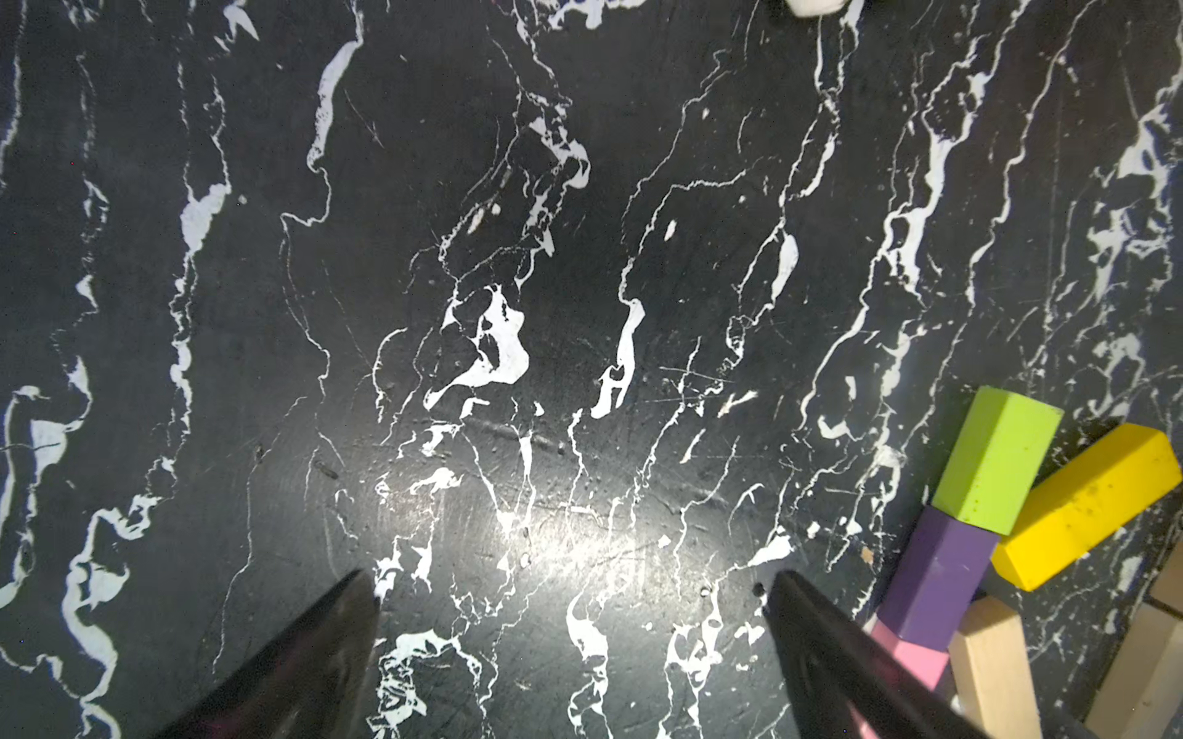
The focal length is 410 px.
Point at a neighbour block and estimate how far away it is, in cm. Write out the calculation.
Location: (946, 555)
Endpoints: (908, 641), (962, 523)
Size in the image = sqrt((962 - 908)**2 + (641 - 523)**2) = 130 px
Physical size ~ 6.0 cm
Depth = focal length * physical size / size in the image = 410 * 6.0 / 130 = 18.9 cm
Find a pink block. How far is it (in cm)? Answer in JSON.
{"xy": [922, 660], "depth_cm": 20.3}
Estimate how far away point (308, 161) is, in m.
0.16
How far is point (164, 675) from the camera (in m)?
0.19
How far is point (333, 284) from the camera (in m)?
0.17
